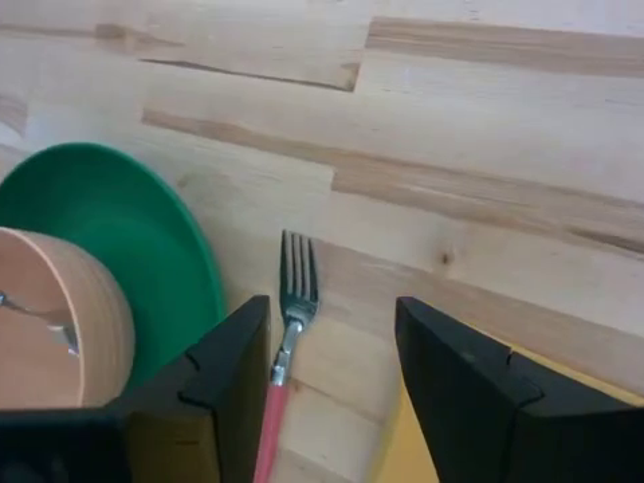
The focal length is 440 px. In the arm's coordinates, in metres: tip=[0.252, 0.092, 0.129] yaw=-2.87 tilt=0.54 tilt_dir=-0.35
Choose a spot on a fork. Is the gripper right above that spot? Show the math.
Fork: pixel (299, 289)
Where the gripper would land: (437, 263)
Error right in the image ≈ -0.081 m
Error up in the image ≈ -0.019 m
Image right, in the arm's axes = (cos(yaw), sin(yaw)) = (cos(-2.87), sin(-2.87)) = (-0.963, -0.268)
Image up, in the arm's axes = (-sin(yaw), cos(yaw)) = (0.268, -0.963)
Move = error right × image right + error up × image up = -0.081 × (-0.963, -0.268) + (-0.019) × (0.268, -0.963) = (0.073, 0.040) m
Goal = tip + move = (0.252, 0.092) + (0.073, 0.040) = (0.325, 0.132) m
Length of the move = √(0.073² + 0.040²) = 0.083 m
Lined up (within 0.02 m)? 0.083 ≥ 0.02, so no
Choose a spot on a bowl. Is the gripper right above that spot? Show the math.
Bowl: pixel (7, 368)
Where the gripper would land: (437, 263)
Error right in the image ≈ -0.306 m
Error up in the image ≈ -0.089 m
Image right, in the arm's axes = (cos(yaw), sin(yaw)) = (cos(-2.87), sin(-2.87)) = (-0.963, -0.268)
Image up, in the arm's axes = (-sin(yaw), cos(yaw)) = (0.268, -0.963)
Move = error right × image right + error up × image up = -0.306 × (-0.963, -0.268) + (-0.089) × (0.268, -0.963) = (0.271, 0.168) m
Goal = tip + move = (0.252, 0.092) + (0.271, 0.168) = (0.523, 0.260) m
Length of the move = √(0.271² + 0.168²) = 0.319 m
Lined up (within 0.02 m)? 0.319 ≥ 0.02, so no
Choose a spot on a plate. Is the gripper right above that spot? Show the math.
Plate: pixel (82, 195)
Where the gripper would land: (437, 263)
Error right in the image ≈ -0.256 m
Error up in the image ≈ 0.042 m
Image right, in the arm's axes = (cos(yaw), sin(yaw)) = (cos(-2.87), sin(-2.87)) = (-0.963, -0.268)
Image up, in the arm's axes = (-sin(yaw), cos(yaw)) = (0.268, -0.963)
Move = error right × image right + error up × image up = -0.256 × (-0.963, -0.268) + 0.042 × (0.268, -0.963) = (0.258, 0.028) m
Goal = tip + move = (0.252, 0.092) + (0.258, 0.028) = (0.510, 0.120) m
Length of the move = √(0.258² + 0.028²) = 0.260 m
Lined up (within 0.02 m)? 0.260 ≥ 0.02, so no
